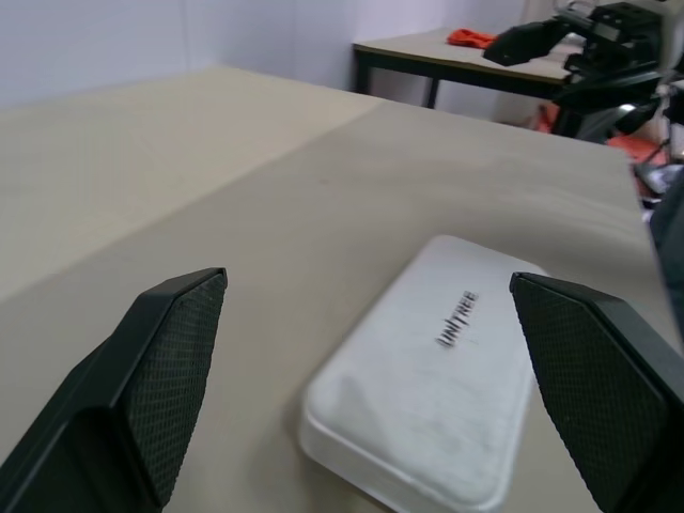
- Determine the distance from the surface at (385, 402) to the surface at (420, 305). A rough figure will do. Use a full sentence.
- The vector from the surface at (385, 402) to the surface at (420, 305) has a length of 7cm.
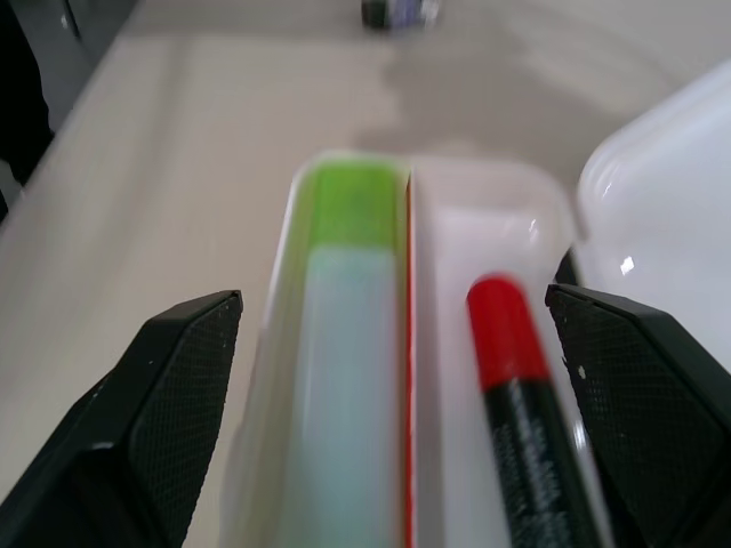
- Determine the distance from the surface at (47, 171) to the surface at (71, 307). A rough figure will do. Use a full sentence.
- The vector from the surface at (47, 171) to the surface at (71, 307) has a length of 7cm.
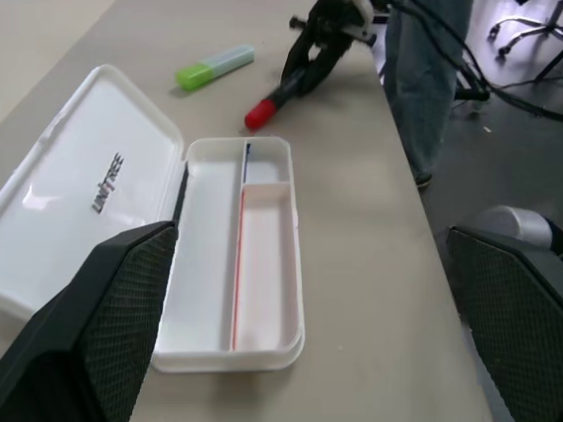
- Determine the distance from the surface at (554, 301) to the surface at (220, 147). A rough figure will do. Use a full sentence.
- The vector from the surface at (554, 301) to the surface at (220, 147) has a length of 28cm.
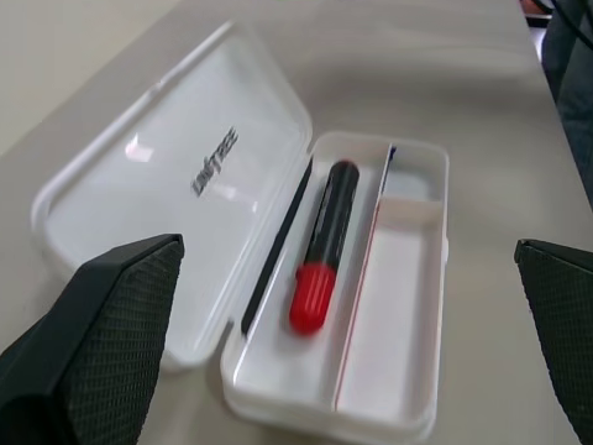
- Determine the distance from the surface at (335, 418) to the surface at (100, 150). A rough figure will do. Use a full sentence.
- The vector from the surface at (335, 418) to the surface at (100, 150) has a length of 14cm.
